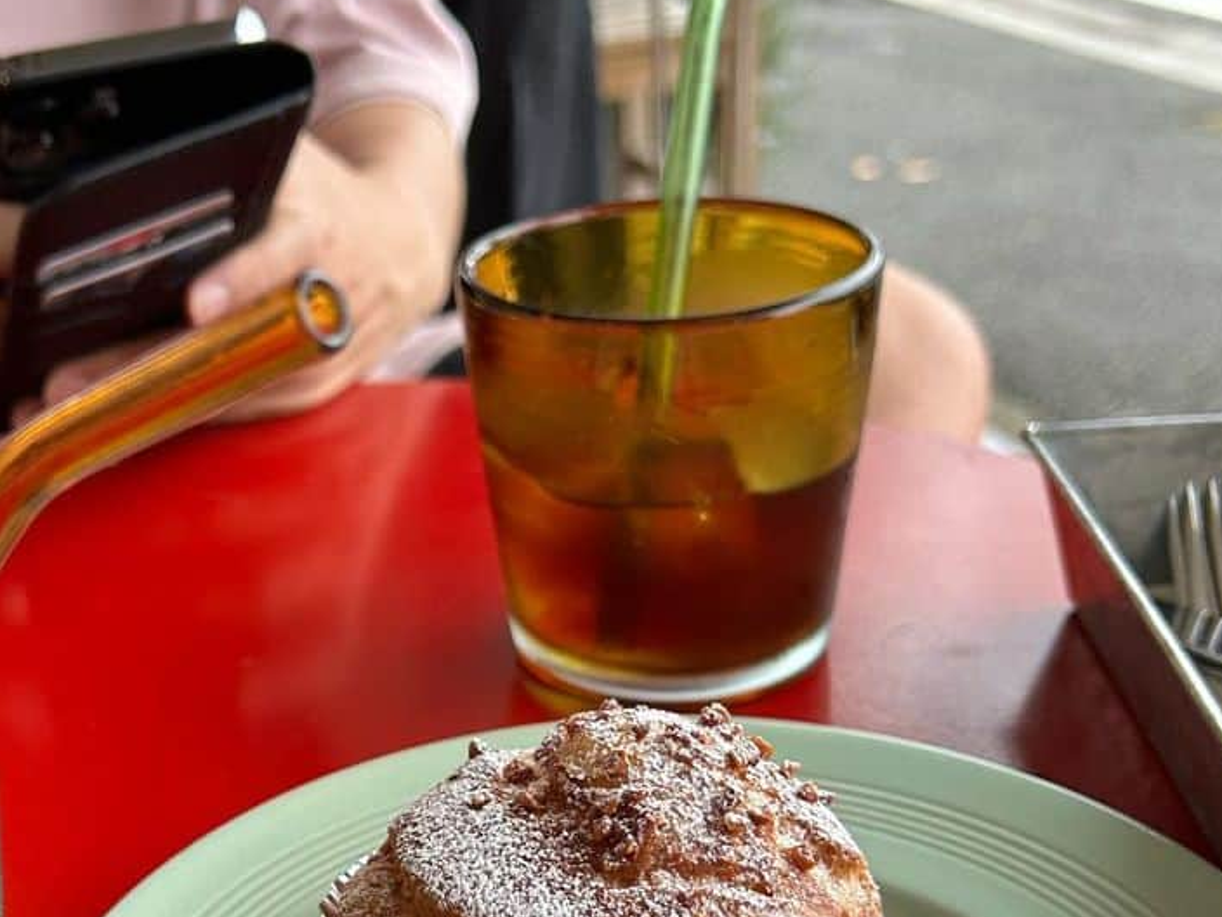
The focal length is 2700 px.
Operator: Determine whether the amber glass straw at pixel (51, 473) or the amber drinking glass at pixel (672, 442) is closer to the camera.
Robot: amber glass straw
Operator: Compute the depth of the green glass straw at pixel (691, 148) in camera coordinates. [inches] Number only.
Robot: 20.6
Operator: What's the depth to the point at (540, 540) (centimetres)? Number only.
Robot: 53.3
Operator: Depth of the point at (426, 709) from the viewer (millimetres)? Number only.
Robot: 538
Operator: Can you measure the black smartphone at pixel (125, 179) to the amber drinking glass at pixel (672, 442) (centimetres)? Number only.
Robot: 15.1
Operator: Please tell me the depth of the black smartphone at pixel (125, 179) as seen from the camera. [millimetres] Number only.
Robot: 595
